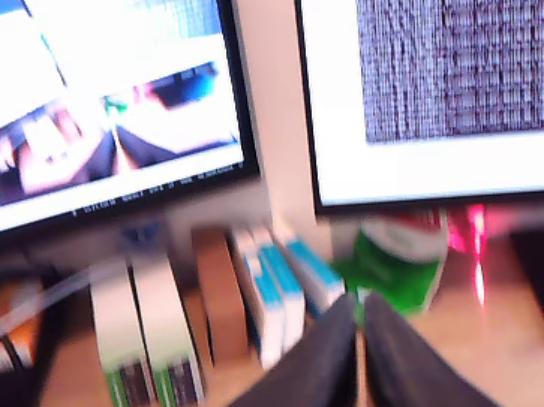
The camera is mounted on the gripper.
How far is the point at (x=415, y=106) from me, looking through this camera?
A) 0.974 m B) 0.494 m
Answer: B) 0.494 m
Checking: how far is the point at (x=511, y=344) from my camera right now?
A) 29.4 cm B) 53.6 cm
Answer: B) 53.6 cm
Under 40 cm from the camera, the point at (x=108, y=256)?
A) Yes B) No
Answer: B) No
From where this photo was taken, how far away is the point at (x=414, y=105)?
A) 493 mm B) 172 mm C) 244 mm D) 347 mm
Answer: A) 493 mm
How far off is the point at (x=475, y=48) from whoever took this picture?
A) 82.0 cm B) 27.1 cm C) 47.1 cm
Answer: C) 47.1 cm
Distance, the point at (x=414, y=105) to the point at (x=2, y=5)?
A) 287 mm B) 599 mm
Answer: A) 287 mm
